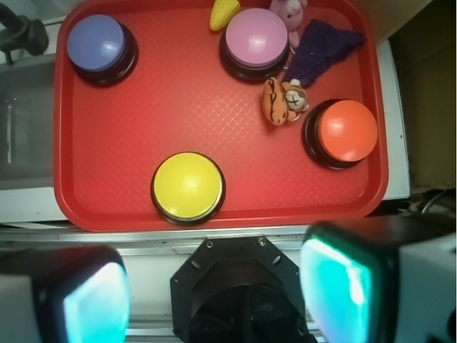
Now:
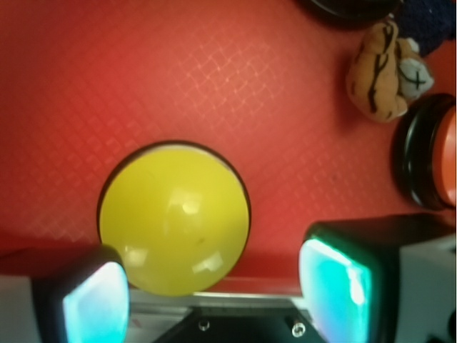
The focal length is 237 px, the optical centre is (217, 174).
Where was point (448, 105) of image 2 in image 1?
[325, 107]
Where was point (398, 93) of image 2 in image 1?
[290, 109]
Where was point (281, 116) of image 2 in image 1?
[234, 133]
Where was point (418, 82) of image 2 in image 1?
[294, 101]
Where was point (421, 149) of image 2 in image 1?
[313, 134]
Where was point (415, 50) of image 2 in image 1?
[297, 84]
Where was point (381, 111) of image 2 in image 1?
[275, 120]
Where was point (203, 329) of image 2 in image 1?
[209, 246]
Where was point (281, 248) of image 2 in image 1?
[249, 202]
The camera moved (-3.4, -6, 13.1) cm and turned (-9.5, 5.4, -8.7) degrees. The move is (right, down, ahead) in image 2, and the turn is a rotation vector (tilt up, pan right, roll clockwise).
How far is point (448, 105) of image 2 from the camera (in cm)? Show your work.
Same point in image 1: (325, 107)
Lens distortion: too large to triangulate
Estimated depth ≈ 13.4 cm
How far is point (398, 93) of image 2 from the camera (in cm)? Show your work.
Same point in image 1: (290, 109)
Lens distortion: too large to triangulate
Estimated depth ≈ 13.0 cm
